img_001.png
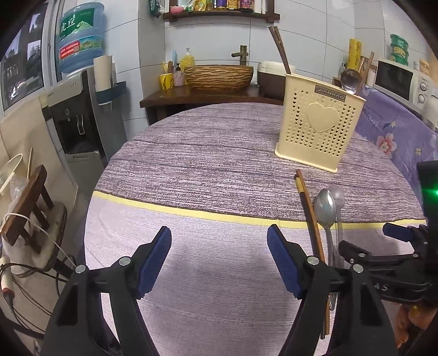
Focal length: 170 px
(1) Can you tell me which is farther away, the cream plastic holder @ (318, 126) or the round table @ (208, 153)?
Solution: round table
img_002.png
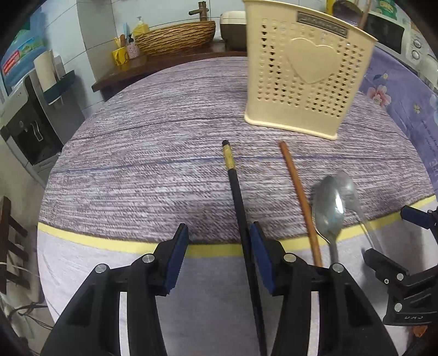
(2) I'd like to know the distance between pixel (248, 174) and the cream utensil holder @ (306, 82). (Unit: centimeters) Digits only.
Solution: 11.9
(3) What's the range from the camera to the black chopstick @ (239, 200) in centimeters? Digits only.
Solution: 13.9
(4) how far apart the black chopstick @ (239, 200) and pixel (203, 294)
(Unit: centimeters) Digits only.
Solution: 8.0
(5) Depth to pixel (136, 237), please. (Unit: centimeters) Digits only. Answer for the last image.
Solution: 12.6
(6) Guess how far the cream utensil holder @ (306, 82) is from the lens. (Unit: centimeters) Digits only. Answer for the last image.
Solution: 13.6
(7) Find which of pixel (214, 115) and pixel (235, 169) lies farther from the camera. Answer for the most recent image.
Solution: pixel (214, 115)
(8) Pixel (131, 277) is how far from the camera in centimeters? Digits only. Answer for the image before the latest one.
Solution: 6.3
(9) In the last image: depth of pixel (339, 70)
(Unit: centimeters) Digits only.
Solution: 11.0
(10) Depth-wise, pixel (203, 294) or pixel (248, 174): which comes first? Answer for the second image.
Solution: pixel (203, 294)
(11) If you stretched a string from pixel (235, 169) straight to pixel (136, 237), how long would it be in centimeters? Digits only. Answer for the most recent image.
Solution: 11.1
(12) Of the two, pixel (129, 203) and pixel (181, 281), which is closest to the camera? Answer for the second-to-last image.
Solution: pixel (181, 281)
